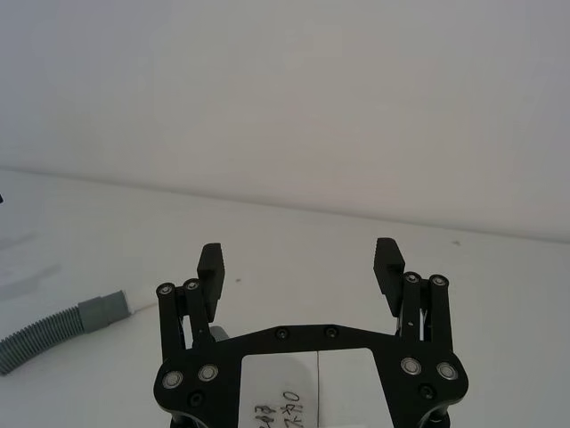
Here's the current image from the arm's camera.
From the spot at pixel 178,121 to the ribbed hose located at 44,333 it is 0.29 metres.
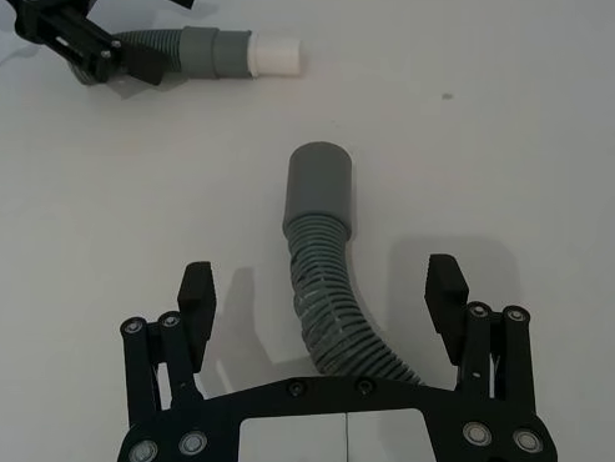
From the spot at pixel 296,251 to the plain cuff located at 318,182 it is 0.03 metres.
